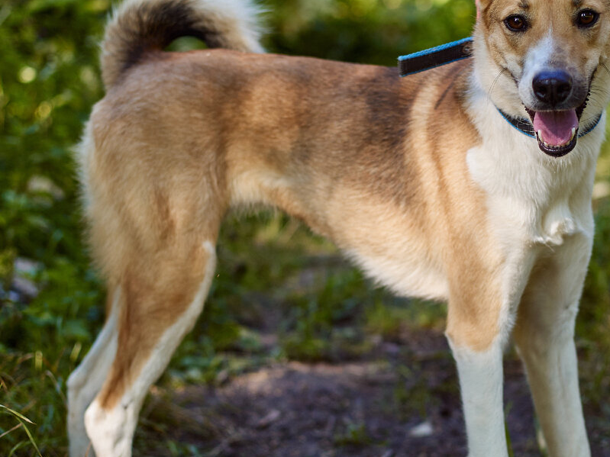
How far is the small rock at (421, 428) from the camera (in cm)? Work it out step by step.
Opposite edges: (410, 436), (433, 425)
Physical size: about 10.9 cm
Size in the image = sqrt((433 - 410)^2 + (436 - 425)^2) = 25 px
Focal length: about 800 px
Depth = focal length * physical size / size in the image = 800 * 10.9 / 25 = 348.8 cm
